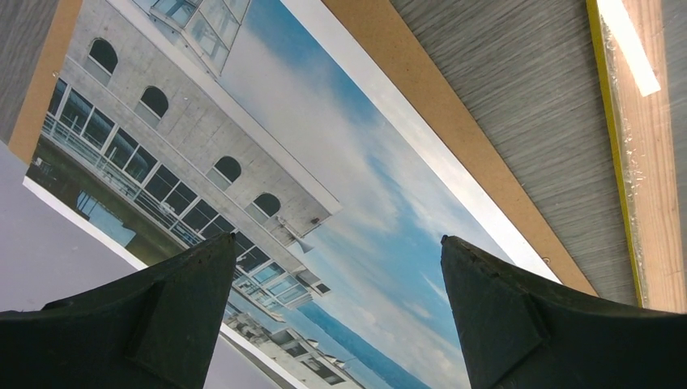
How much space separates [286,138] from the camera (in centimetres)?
20.6

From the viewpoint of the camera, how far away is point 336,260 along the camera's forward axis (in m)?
0.253

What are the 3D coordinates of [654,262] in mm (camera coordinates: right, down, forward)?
(171, 36, 190)

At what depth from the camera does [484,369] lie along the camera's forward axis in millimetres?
103

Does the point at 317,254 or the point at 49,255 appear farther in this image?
the point at 49,255

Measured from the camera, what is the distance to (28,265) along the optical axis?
32.5cm

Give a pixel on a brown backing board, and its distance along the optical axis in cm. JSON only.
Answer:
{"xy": [421, 89], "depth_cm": 17.0}

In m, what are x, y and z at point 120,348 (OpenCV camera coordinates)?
(-0.047, 0.032, 0.073)

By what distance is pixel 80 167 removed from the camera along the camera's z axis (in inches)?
10.63

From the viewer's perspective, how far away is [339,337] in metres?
0.307

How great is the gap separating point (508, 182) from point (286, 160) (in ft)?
0.417

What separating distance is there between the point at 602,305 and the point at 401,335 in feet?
0.742

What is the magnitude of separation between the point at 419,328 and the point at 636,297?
14.0 centimetres

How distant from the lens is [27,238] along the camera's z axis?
12.99 inches

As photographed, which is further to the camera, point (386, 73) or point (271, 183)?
point (271, 183)

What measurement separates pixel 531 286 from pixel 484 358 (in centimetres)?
3.0

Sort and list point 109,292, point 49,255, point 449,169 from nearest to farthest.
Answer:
1. point 109,292
2. point 449,169
3. point 49,255

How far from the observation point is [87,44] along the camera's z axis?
0.673ft
